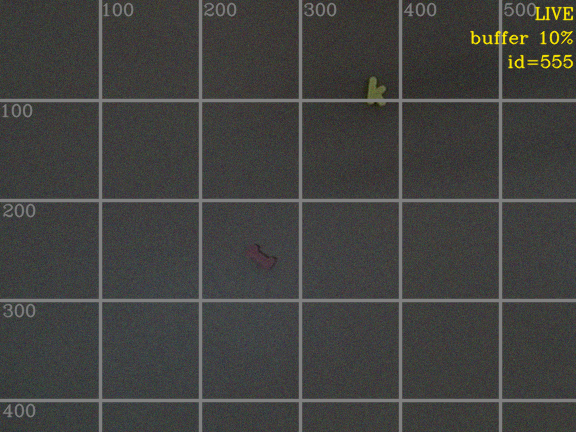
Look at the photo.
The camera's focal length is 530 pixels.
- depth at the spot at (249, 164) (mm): 621
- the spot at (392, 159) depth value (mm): 620
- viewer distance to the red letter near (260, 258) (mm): 610
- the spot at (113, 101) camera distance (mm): 625
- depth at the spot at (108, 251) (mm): 612
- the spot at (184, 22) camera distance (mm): 633
